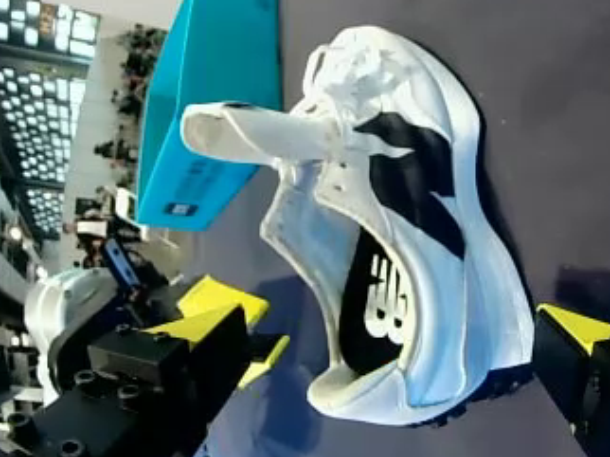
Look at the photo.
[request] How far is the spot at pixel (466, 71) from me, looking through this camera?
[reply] About 24.4 centimetres.
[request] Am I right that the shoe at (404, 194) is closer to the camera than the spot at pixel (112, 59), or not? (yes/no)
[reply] Yes.
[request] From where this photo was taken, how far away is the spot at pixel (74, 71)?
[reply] About 636.4 centimetres.
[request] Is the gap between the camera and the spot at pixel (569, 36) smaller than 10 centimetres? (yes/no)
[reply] No.
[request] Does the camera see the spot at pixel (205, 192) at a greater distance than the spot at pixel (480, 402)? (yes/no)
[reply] Yes.
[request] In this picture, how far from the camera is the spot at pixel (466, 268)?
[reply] About 19.4 centimetres.
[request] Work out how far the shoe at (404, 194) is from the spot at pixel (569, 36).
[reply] About 13.8 centimetres.
